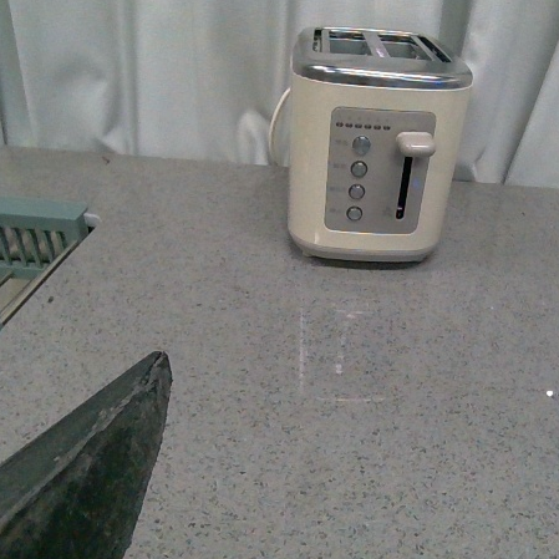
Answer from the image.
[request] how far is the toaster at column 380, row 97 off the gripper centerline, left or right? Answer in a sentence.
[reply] The TCP must translate sideways to align with the toaster, by 3.4 cm to the right.
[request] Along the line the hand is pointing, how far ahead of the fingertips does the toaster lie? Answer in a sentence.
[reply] The gripper's remaining advance to be level with the toaster is 33.3 cm.
